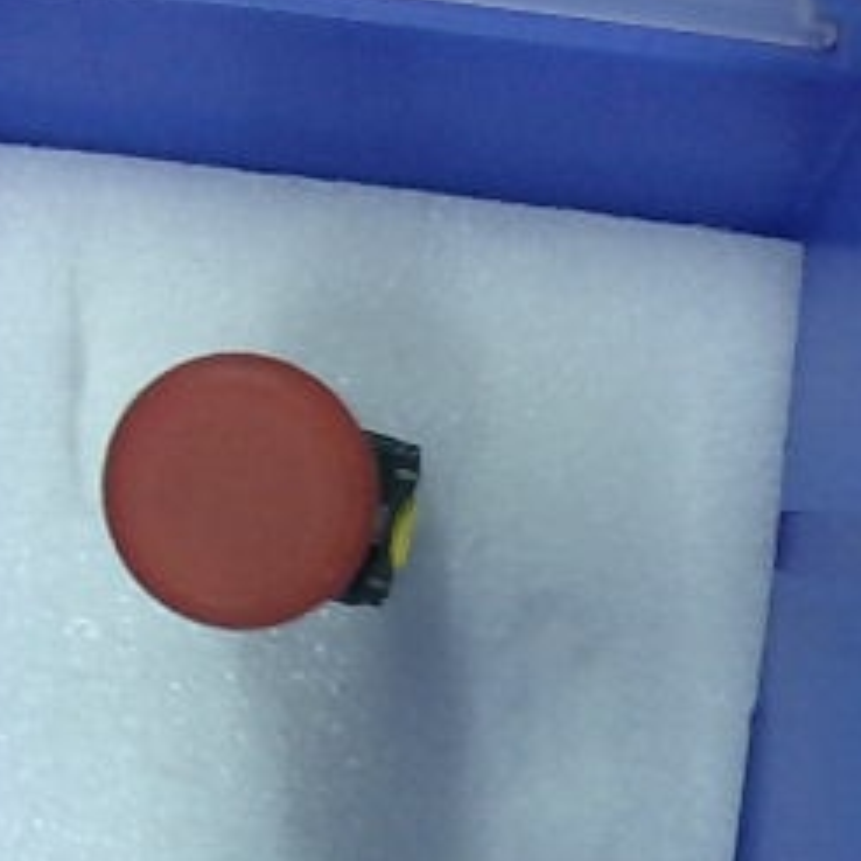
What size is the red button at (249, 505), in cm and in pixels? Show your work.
Actual size ~ 3.8 cm
Opposite edges: (179, 366), (303, 613)
Apparent size = sqrt((303 - 179)**2 + (613 - 366)**2) = 276 px
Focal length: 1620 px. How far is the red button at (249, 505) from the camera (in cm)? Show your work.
Depth = focal length * actual size / apparent size = 1620 * 3.8 / 276 = 22.3 cm
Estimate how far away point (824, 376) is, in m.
0.28
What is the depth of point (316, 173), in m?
0.29
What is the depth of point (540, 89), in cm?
26.9
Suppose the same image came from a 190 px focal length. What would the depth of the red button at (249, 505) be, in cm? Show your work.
Depth = focal length * actual size / apparent size = 190 * 3.8 / 276 = 2.6 cm
